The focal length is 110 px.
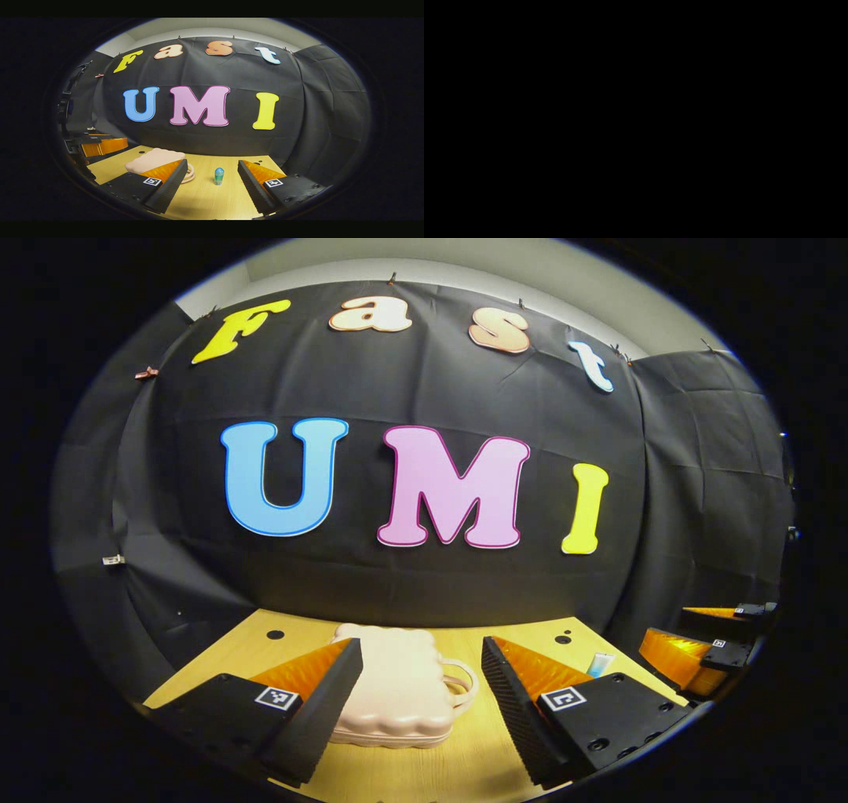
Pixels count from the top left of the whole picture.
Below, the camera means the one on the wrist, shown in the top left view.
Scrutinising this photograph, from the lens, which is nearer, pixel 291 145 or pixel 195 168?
pixel 195 168

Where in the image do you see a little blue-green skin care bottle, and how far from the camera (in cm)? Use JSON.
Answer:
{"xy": [219, 176], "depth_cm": 39.2}

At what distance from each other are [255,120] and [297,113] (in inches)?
15.66

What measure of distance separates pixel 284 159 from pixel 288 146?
5.78 inches

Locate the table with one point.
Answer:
[205, 201]

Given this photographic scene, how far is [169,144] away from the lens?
718 mm

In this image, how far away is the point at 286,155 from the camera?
2.312 feet

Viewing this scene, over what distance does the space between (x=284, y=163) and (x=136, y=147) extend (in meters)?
1.344

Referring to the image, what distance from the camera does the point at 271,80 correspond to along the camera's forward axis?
623 mm

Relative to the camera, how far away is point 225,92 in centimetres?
63.5

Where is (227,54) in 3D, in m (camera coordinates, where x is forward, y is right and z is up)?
(0.628, 0.107, 0.566)

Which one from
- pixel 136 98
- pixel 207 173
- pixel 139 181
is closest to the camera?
pixel 139 181

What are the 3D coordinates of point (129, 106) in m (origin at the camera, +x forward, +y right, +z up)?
(0.628, -0.646, 0.130)

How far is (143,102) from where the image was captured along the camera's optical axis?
0.630 m

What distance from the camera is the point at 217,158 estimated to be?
708 mm

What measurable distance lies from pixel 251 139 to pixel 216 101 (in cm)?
36.5

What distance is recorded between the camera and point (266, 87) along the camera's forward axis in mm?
628

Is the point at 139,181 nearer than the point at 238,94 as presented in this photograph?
Yes

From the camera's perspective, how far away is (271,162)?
0.623 metres
